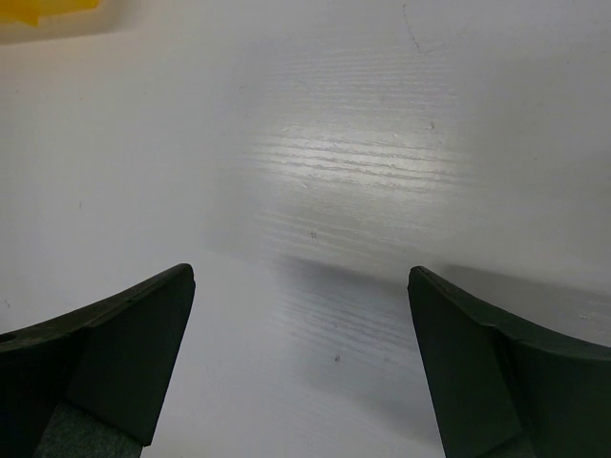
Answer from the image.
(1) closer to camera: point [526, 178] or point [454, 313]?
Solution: Point [454, 313]
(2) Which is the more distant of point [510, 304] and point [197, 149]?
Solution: Point [197, 149]
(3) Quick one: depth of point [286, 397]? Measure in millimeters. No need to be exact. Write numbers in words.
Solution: One hundred ninety-eight millimetres
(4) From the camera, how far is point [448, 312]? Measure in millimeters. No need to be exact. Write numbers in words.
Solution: One hundred six millimetres
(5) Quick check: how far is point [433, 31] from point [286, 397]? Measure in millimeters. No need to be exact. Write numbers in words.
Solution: One hundred eighty-seven millimetres
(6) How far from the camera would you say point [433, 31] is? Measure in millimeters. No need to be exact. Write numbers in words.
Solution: One hundred fifty-one millimetres
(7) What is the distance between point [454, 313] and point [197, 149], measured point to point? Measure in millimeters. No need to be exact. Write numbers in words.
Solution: One hundred sixty-six millimetres
